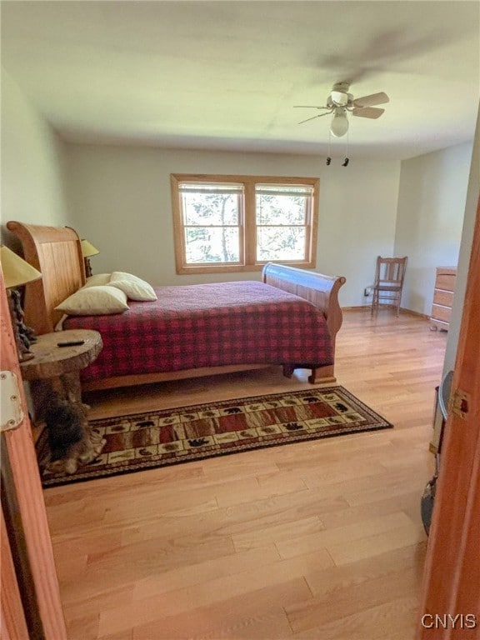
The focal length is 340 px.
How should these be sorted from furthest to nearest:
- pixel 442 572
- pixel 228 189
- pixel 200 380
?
pixel 228 189, pixel 200 380, pixel 442 572

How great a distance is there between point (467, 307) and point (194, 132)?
3.94 m

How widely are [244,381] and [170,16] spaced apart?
8.18 ft

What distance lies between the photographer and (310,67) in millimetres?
2340

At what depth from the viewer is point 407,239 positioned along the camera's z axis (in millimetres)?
5445

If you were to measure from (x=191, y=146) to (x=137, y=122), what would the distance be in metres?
1.09

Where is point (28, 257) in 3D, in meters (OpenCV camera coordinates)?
(-1.37, -0.41, 2.19)

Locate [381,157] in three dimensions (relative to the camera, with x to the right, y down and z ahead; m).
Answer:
(2.18, -2.51, 5.21)

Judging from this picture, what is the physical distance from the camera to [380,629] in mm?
1093

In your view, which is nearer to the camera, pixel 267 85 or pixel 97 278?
pixel 267 85

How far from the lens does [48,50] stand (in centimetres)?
208

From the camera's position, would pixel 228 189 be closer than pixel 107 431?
No

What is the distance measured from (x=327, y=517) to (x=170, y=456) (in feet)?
3.01

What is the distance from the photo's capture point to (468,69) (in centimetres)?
238

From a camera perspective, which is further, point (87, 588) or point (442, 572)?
point (87, 588)

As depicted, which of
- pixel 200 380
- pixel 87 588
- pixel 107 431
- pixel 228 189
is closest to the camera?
pixel 87 588

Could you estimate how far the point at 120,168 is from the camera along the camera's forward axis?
4.42m

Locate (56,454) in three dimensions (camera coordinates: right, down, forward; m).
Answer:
(-1.05, 0.77, 1.94)

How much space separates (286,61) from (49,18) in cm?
140

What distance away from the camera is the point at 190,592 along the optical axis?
1.22 meters

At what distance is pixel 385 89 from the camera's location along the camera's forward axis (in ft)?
9.02

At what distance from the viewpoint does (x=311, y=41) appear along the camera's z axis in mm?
2020

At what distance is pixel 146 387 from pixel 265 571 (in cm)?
188
